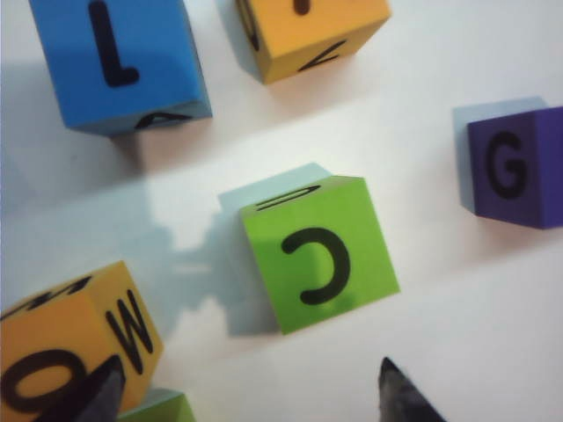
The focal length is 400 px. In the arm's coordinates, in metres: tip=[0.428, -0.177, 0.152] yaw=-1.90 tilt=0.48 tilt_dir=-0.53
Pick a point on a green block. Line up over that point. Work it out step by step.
Green block: pixel (315, 236)
Where the gripper would land: (248, 276)
Gap right in the image ≈ 0.025 m
Gap up in the image ≈ 0.026 m
Image right, in the arm's axes = (cos(yaw), sin(yaw)) = (cos(-1.90), sin(-1.90)) = (-0.323, -0.946)
Image up, in the arm's axes = (-sin(yaw), cos(yaw)) = (0.946, -0.323)
Move = gap right * image right + gap up * image up = 0.025 * (-0.323, -0.946) + 0.026 * (0.946, -0.323) = (0.017, -0.032) m
New position = tip + move = (0.428, -0.177) + (0.017, -0.032) = (0.445, -0.209) m
Distance to move = sqrt(0.017^2 + (-0.032)^2) = 0.036 m
Lined up before moving (within 0.02 m)? 0.036 >= 0.02, so no
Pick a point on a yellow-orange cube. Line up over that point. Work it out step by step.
Yellow-orange cube: pixel (63, 330)
Where the gripper would land: (248, 276)
Gap right in the image ≈ -0.067 m
Gap up in the image ≈ -0.010 m
Image right, in the arm's axes = (cos(yaw), sin(yaw)) = (cos(-1.90), sin(-1.90)) = (-0.323, -0.946)
Image up, in the arm's axes = (-sin(yaw), cos(yaw)) = (0.946, -0.323)
Move = gap right * image right + gap up * image up = -0.067 * (-0.323, -0.946) + (-0.010) * (0.946, -0.323) = (0.012, 0.067) m
New position = tip + move = (0.428, -0.177) + (0.012, 0.067) = (0.440, -0.110) m
Distance to move = sqrt(0.012^2 + 0.067^2) = 0.068 m
Lined up before moving (within 0.02 m)? 0.068 >= 0.02, so no
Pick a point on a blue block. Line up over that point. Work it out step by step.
Blue block: pixel (121, 56)
Where the gripper would land: (248, 276)
Gap right in the image ≈ -0.047 m
Gap up in the image ≈ 0.089 m
Image right, in the arm's axes = (cos(yaw), sin(yaw)) = (cos(-1.90), sin(-1.90)) = (-0.323, -0.946)
Image up, in the arm's axes = (-sin(yaw), cos(yaw)) = (0.946, -0.323)
Move = gap right * image right + gap up * image up = -0.047 * (-0.323, -0.946) + 0.089 * (0.946, -0.323) = (0.099, 0.016) m
New position = tip + move = (0.428, -0.177) + (0.099, 0.016) = (0.527, -0.161) m
Distance to move = sqrt(0.099^2 + 0.016^2) = 0.100 m
Lined up before moving (within 0.02 m)? 0.100 >= 0.02, so no
